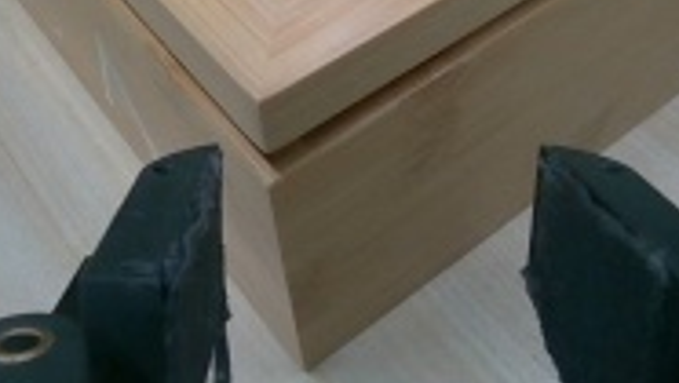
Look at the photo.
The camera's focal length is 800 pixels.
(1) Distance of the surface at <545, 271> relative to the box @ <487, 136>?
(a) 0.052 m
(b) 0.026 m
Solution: (a) 0.052 m
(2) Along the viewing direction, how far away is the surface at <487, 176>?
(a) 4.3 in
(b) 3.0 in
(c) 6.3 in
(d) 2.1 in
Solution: (c) 6.3 in
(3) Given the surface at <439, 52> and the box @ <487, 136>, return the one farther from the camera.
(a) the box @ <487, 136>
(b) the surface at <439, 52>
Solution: (a) the box @ <487, 136>
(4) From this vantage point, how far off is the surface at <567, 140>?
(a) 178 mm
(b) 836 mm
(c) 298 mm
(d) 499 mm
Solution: (a) 178 mm
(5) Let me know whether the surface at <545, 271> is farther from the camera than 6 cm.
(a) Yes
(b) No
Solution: (a) Yes
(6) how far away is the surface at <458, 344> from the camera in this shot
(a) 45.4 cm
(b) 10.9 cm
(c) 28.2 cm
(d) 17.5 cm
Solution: (d) 17.5 cm
